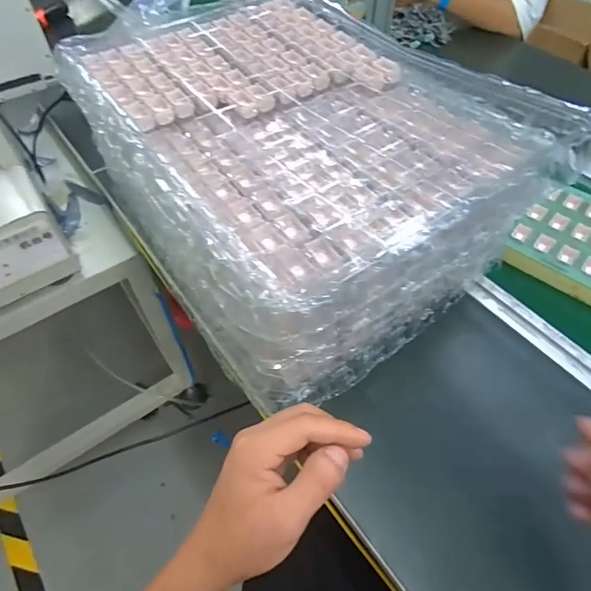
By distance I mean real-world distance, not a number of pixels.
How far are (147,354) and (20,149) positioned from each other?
0.642 meters

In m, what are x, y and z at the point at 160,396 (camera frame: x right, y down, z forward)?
(-0.361, 0.268, 1.144)

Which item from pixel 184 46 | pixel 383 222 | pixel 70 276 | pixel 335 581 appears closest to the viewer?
pixel 383 222

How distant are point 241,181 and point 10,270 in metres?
0.386

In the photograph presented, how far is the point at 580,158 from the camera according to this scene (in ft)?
1.240

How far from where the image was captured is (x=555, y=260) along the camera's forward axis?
575mm

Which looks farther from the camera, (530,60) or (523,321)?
(530,60)

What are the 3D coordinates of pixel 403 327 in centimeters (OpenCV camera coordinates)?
(12.4, 3.6, 49.8)

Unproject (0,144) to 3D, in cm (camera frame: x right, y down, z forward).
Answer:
(-41.3, -21.1, 58.2)

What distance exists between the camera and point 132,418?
1109mm

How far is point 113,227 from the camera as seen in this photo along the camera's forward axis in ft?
2.435

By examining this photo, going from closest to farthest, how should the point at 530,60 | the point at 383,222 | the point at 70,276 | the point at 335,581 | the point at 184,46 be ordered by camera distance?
the point at 383,222 → the point at 335,581 → the point at 184,46 → the point at 70,276 → the point at 530,60

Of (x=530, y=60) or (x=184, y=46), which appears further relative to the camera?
(x=530, y=60)

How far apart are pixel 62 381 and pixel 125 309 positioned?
0.301 m

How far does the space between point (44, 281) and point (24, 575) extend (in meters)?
0.822

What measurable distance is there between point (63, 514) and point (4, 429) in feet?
1.138

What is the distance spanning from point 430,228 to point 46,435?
48.56 inches

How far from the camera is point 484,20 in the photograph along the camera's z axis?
1.053 metres

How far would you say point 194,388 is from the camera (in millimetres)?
1223

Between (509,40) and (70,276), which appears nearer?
(70,276)

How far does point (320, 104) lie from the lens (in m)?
0.497

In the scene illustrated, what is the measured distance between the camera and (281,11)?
59.0 centimetres

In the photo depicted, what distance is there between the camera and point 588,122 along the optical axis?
37.4 cm
